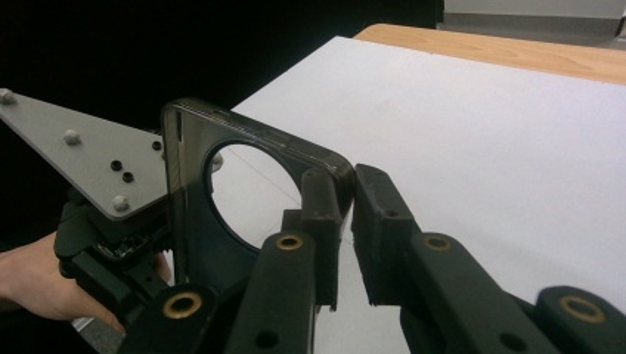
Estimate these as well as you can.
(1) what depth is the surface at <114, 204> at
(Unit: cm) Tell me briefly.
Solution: It's about 12.9 cm away.
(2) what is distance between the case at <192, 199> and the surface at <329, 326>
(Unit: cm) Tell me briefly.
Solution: Roughly 16.2 cm in a straight line.
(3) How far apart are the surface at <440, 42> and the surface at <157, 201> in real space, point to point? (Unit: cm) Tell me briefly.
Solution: Around 52.0 cm, point to point.
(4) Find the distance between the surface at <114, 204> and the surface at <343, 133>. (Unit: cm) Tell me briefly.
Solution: approx 29.8 cm
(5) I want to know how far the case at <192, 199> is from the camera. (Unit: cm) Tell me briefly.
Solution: The case at <192, 199> sits about 13.5 cm away.
